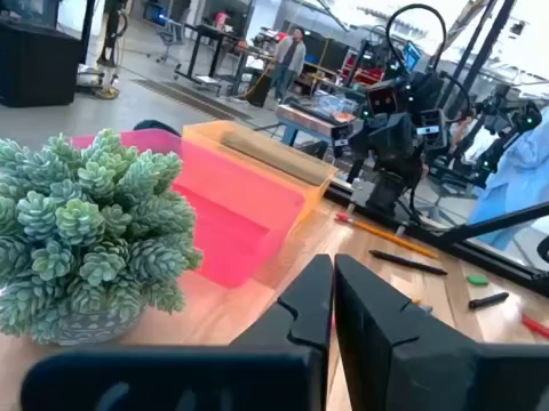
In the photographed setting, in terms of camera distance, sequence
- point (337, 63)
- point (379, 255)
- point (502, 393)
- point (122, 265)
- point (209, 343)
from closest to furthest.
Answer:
1. point (502, 393)
2. point (122, 265)
3. point (209, 343)
4. point (379, 255)
5. point (337, 63)

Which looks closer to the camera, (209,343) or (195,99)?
(209,343)

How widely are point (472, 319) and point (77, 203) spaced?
502mm

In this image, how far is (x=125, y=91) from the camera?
4456mm

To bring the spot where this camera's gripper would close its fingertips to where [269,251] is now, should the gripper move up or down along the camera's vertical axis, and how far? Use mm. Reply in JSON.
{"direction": "down", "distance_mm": 33}

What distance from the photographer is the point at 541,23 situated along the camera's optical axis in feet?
11.958

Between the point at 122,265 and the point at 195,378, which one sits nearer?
the point at 195,378

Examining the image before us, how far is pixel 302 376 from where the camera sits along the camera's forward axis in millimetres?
35

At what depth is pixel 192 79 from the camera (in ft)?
18.010

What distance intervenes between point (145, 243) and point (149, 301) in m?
0.038

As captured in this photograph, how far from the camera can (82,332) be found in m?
0.244

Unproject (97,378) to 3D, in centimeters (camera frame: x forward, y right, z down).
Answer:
(3.6, -1.7, 1.6)

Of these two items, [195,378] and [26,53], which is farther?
[26,53]

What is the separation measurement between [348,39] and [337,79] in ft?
1.571

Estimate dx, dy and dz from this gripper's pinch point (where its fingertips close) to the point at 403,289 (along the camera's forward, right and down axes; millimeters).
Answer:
(398, 162, 98)

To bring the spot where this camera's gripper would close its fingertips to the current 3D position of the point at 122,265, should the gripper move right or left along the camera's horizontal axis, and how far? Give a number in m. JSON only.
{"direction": "left", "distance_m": 0.103}

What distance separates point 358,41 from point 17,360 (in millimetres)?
4832

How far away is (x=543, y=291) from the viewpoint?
0.657 meters

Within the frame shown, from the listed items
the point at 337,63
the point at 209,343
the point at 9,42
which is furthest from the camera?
the point at 337,63

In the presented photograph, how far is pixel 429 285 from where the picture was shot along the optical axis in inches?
21.25

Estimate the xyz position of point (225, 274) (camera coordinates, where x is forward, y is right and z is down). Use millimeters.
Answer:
(385, -49, 71)

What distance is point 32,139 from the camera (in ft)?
8.581

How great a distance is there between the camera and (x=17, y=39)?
109.32 inches

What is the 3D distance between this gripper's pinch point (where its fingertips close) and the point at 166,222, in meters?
0.161

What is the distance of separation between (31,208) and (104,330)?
0.323ft

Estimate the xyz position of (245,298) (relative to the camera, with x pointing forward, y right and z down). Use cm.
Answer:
(38.2, -2.9, 9.5)

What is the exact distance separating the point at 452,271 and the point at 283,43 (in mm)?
4743
